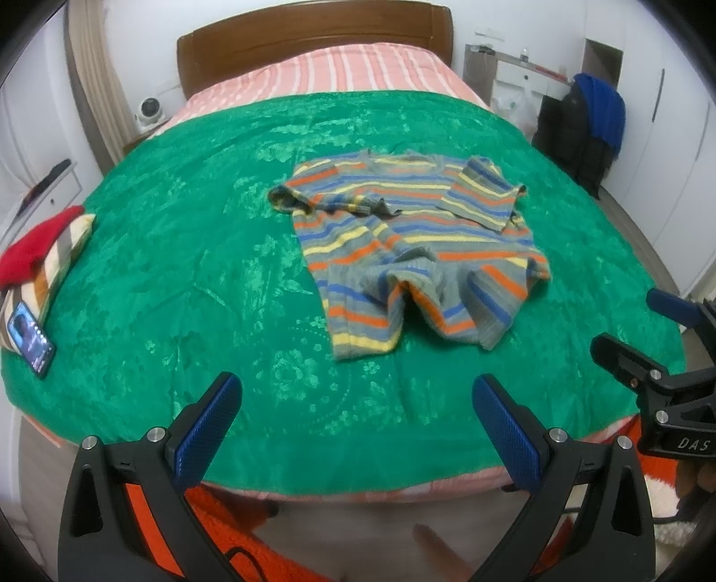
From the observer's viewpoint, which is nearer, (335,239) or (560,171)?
(335,239)

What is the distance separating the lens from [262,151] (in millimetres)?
548

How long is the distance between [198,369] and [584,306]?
0.48 m

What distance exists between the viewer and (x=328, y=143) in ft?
1.82

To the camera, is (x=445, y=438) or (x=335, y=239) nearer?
(x=445, y=438)

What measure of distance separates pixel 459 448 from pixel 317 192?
1.225 ft

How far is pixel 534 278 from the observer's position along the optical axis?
265 mm

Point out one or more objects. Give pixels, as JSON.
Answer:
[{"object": "striped cushion", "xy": [63, 258]}, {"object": "lit phone", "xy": [31, 338]}, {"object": "red garment", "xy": [36, 246]}]

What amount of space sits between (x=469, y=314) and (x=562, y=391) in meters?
0.14

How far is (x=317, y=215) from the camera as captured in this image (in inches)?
14.56

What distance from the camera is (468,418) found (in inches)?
8.78

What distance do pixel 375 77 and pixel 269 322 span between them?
140.2 cm

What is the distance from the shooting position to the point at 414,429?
0.728 feet

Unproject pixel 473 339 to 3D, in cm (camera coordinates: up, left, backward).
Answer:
(-4.1, -11.7, -25.5)

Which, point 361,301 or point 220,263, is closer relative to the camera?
point 361,301

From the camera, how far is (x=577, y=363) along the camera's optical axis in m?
0.24

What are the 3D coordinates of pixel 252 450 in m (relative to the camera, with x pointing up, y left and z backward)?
(-0.137, 0.092, -0.211)

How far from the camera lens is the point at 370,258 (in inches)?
12.20
